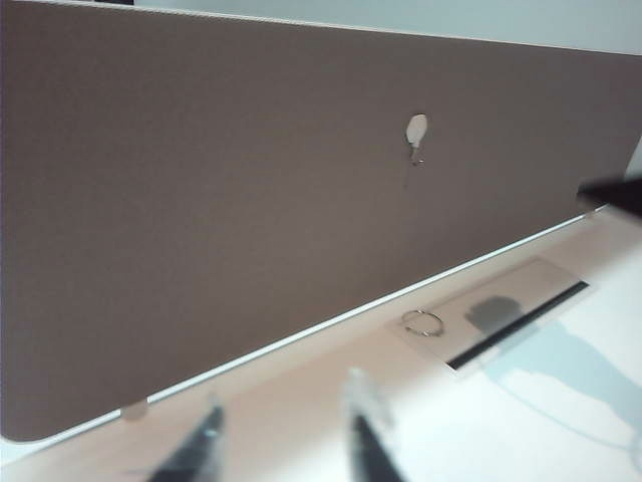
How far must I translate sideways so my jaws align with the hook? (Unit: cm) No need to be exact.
right by 10
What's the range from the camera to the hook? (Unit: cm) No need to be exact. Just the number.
50
